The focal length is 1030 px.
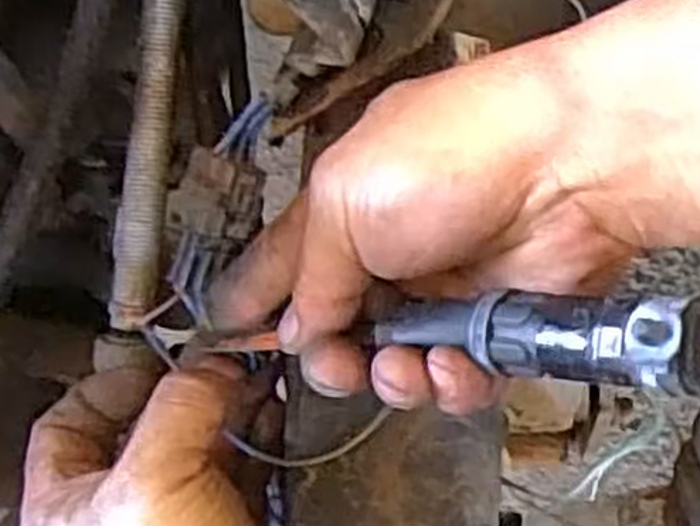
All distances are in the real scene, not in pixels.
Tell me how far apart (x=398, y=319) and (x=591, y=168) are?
7.7 centimetres

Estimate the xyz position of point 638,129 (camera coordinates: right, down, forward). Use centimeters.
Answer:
(7.4, -3.4, 25.8)

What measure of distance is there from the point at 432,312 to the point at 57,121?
187mm

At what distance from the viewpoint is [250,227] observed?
359 mm

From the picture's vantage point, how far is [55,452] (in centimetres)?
36.7

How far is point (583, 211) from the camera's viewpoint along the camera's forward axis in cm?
26.9

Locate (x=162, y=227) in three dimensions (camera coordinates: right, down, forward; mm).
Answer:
(-77, -14, 441)

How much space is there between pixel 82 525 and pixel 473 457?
0.421 ft

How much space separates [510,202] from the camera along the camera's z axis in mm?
268

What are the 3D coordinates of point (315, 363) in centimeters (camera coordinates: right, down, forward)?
(-1.0, 2.9, 30.1)

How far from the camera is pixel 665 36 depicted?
0.252 meters

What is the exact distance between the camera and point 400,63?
0.365 metres

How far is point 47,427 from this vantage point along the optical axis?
376 mm

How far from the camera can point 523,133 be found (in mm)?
264

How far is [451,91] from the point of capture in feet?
0.904
